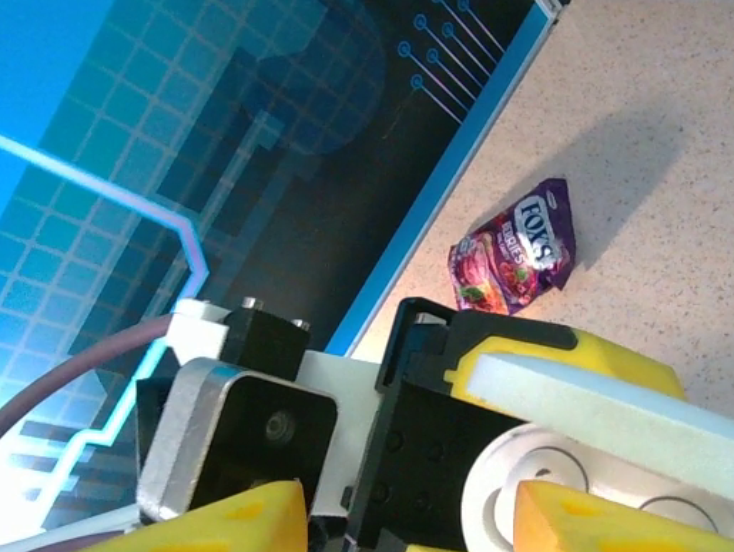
Operator: Tell me how far into the scene the spot at (569, 454) sits, measured from the camera.
Robot: 11.2cm
Operator: The spot at (612, 295) — depth?
Robot: 50.7cm
Operator: Please compare the spot at (409, 388) and the case @ (492, 471) and say which is nearer to the camera.
Robot: the case @ (492, 471)
Operator: Between the spot at (421, 30) and the spot at (587, 384), which is at greater depth?
Robot: the spot at (421, 30)
Operator: So how far is the spot at (409, 388) from the case @ (492, 471)?
Robot: 5.3cm
Operator: Report the depth value at the spot at (275, 218).
Robot: 68.6cm
